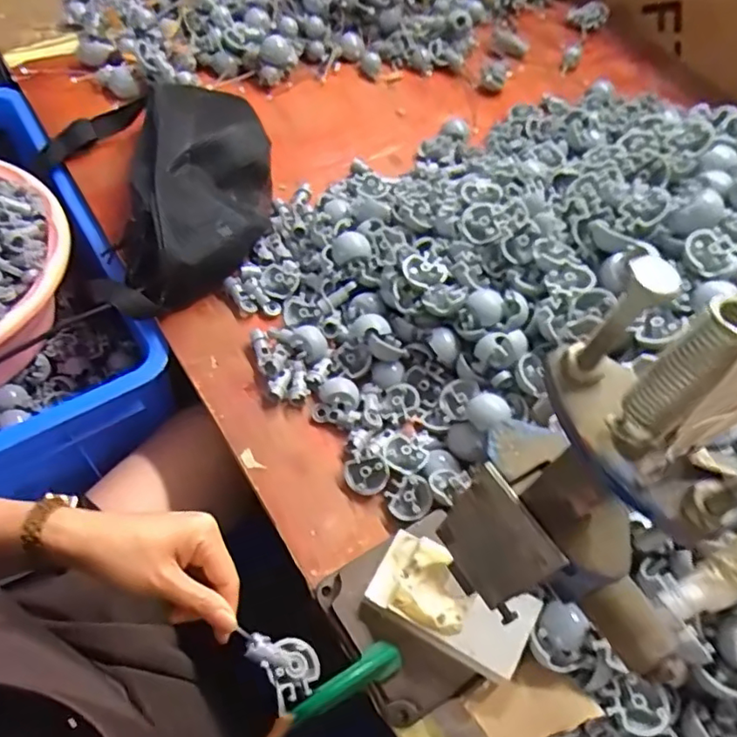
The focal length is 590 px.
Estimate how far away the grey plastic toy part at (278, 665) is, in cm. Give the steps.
Opposite edges: (240, 629), (288, 710)
Actual span: about 6.6 cm
Span in the image = sqrt((288 - 240)^2 + (710 - 629)^2) = 94 px
Depth = focal length * actual span / span in the image = 590 * 6.6 / 94 = 41.4 cm
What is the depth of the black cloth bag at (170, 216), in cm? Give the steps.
Opposite edges: (97, 291), (272, 206)
Actual span: about 20.0 cm
Span in the image = sqrt((272 - 97)^2 + (291 - 206)^2) = 195 px
Depth = focal length * actual span / span in the image = 590 * 20.0 / 195 = 60.5 cm
